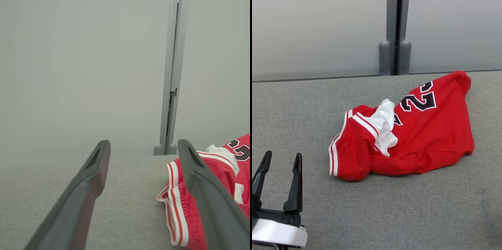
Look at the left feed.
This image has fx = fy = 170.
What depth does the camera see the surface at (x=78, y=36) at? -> About 625 millimetres.
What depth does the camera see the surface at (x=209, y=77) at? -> About 690 millimetres.
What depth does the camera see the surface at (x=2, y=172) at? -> About 410 millimetres.
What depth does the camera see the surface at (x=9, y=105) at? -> About 683 millimetres.
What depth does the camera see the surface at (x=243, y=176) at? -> About 267 millimetres.
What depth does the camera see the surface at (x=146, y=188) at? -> About 314 millimetres.
